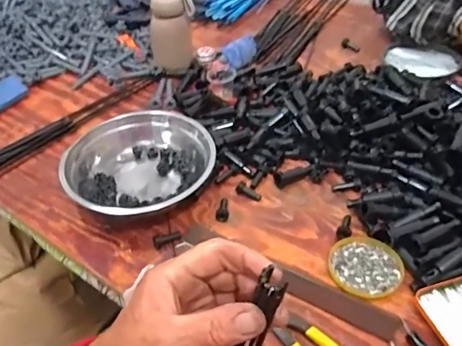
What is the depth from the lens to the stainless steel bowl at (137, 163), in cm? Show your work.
Edges: (63, 189), (213, 138)
Physical size across the line of sight ≈ 23.7 cm
Size in the image = √((213 − 63)² + (189 − 138)²) = 158 px
Focal length ≈ 460 px
Distance = focal length × physical size / size in the image = 460 × 23.7 / 158 = 69.0 cm
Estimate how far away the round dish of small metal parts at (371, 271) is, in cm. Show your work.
Edges: (327, 267), (404, 267)
Physical size across the line of sight ≈ 9.4 cm
Size in the image = 404 − 327 = 77 px
Distance = focal length × physical size / size in the image = 460 × 9.4 / 77 = 56.2 cm
